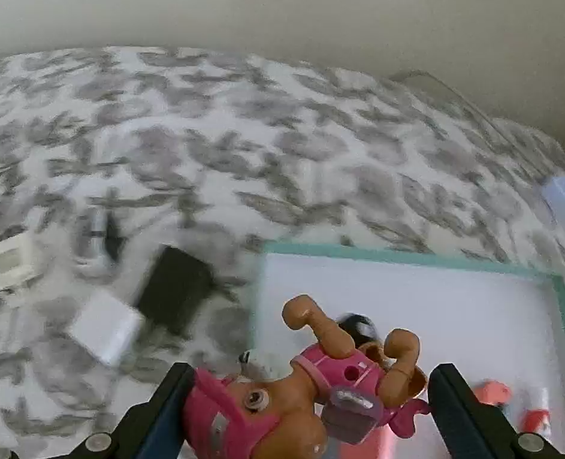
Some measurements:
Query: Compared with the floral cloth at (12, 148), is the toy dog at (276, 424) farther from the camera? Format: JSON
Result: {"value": false}
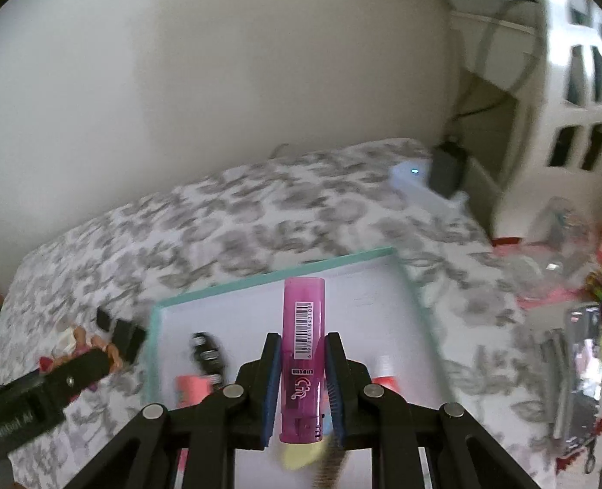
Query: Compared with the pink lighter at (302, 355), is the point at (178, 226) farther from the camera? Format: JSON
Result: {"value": true}
